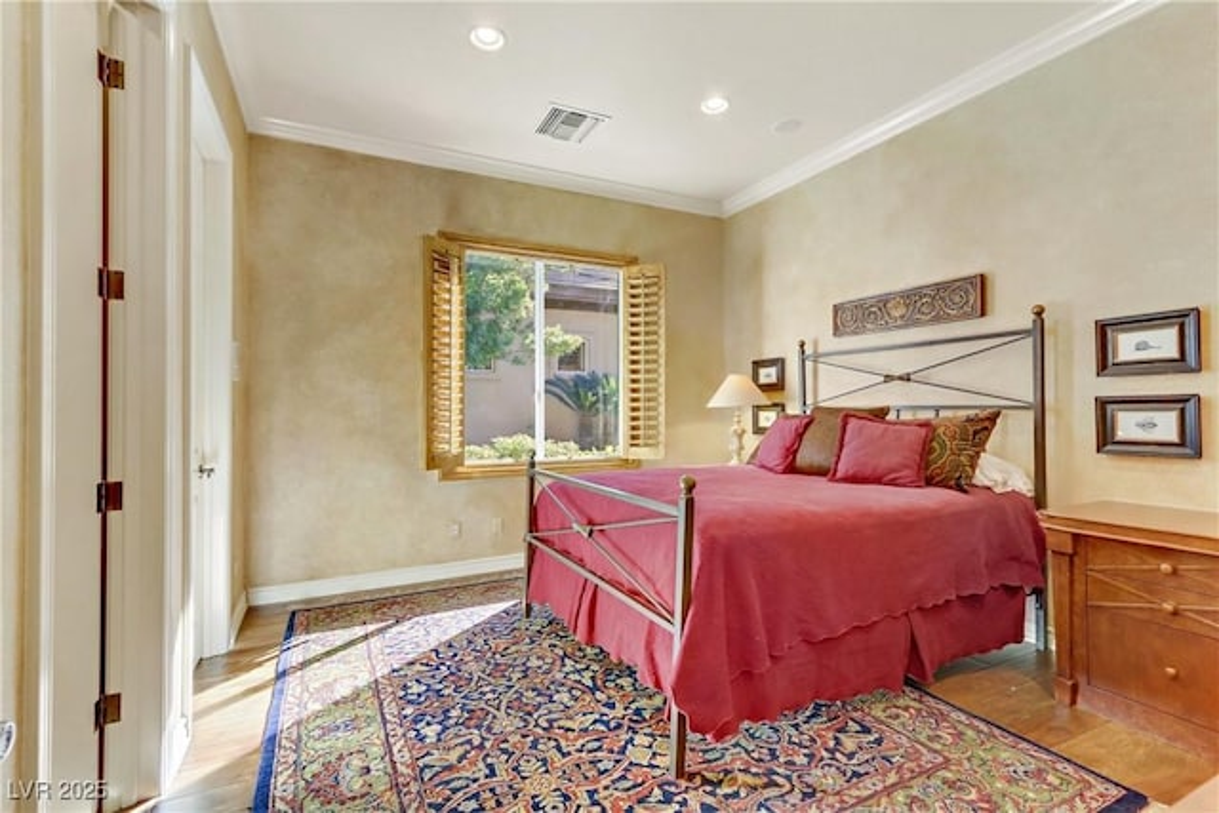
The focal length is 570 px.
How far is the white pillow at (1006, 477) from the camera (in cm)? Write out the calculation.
Edges: (975, 468), (1033, 487)
Actual span ≈ 29.4 cm
Span in the image = √((1033 − 975)² + (487 − 468)²) = 61 px
Depth = focal length × actual span / span in the image = 570 × 29.4 / 61 = 274.7 cm
